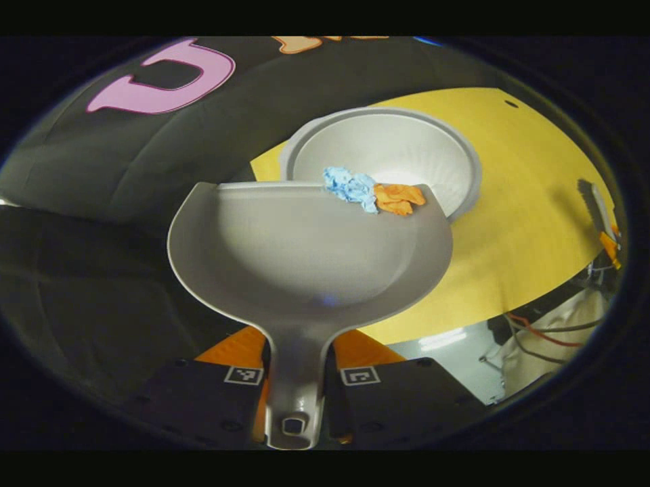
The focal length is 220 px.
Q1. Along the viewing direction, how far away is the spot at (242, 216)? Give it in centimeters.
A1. 16.4

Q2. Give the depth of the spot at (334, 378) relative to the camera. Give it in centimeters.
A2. 7.1

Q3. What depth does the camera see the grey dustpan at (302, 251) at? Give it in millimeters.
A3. 157

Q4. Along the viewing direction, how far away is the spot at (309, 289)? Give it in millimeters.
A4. 145

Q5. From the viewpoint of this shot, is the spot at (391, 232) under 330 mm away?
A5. Yes.

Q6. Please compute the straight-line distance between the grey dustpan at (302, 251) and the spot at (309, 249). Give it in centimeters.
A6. 0.5

